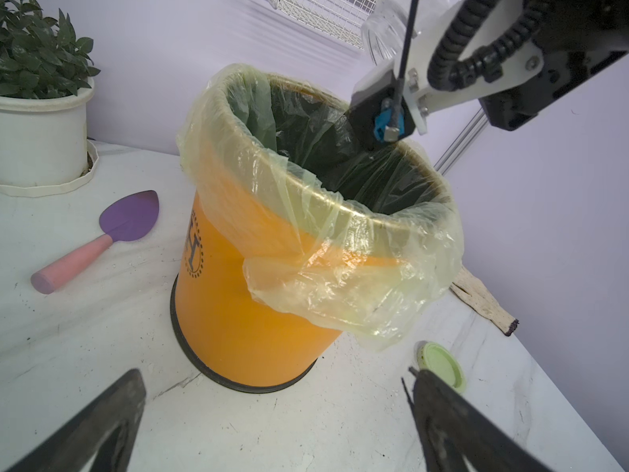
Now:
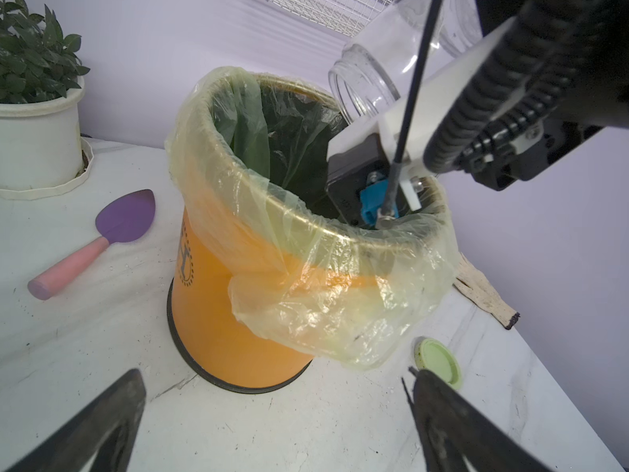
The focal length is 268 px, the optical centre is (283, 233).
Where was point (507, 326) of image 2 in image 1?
[506, 333]
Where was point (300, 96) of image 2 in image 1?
[307, 97]
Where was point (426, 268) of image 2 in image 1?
[438, 246]
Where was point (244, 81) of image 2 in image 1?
[255, 78]
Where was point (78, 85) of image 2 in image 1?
[88, 85]
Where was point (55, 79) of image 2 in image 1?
[67, 78]
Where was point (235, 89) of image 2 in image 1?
[247, 85]
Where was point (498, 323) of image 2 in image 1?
[498, 329]
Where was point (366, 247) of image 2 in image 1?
[381, 224]
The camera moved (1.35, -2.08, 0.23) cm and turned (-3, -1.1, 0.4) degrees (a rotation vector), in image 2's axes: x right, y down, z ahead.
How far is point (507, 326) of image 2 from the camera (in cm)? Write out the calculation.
Same point in image 1: (506, 333)
Lens distortion: small
With the camera's turn undone = (506, 333) rotated by (3, 1.1, -0.4) degrees = (511, 317)
Disparity in y = 317 - 326 = -9 px, too small to triangulate
Depth ≈ 59.8 cm
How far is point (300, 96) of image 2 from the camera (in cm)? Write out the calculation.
Same point in image 1: (307, 97)
Lens distortion: small, but non-square pixels can throw off triangulation
Depth ≈ 29.9 cm
